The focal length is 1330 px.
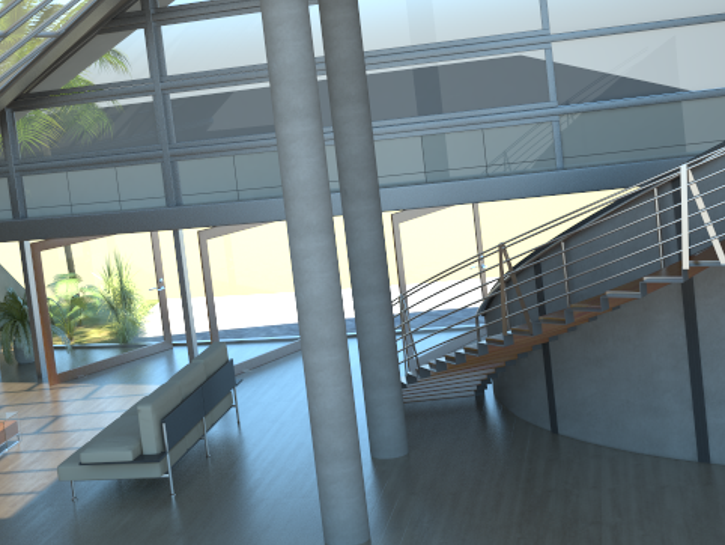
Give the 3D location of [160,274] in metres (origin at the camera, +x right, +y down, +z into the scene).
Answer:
(-2.97, 0.04, 19.46)

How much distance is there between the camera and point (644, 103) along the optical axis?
16.3 metres

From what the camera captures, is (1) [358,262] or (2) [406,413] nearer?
(1) [358,262]

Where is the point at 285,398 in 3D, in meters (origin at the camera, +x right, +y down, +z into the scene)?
(-0.93, 1.49, 16.01)

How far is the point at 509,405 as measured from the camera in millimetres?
14469

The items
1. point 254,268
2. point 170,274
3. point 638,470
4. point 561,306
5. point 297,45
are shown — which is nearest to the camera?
point 297,45

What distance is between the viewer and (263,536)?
1136 cm

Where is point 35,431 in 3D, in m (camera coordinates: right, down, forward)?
(-3.86, 1.88, 15.62)

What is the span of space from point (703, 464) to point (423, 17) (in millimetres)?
6778

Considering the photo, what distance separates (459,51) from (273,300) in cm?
429

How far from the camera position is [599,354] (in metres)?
12.8

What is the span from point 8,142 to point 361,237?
723cm

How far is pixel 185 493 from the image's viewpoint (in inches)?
502

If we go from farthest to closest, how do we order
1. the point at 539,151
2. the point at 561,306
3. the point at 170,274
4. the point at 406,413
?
the point at 170,274 > the point at 539,151 > the point at 406,413 > the point at 561,306

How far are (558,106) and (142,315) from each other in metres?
6.77

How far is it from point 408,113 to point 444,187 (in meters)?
1.05

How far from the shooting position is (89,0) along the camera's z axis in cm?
1566

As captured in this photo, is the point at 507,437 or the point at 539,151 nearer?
the point at 507,437

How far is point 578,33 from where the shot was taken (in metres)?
16.2

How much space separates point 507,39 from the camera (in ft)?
53.4

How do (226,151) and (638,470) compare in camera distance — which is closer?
(638,470)

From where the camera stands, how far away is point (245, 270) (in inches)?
695

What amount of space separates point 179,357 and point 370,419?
6347 mm
